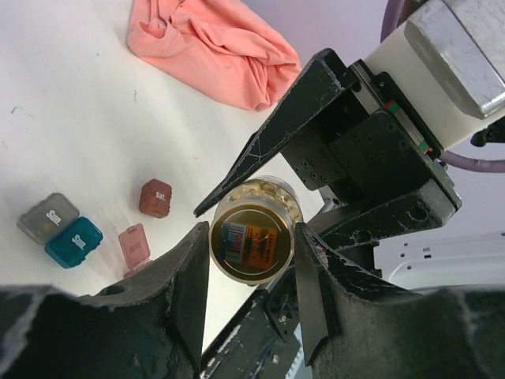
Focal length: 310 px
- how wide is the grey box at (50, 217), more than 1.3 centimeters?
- yes
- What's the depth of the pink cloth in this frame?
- 49.7 centimeters
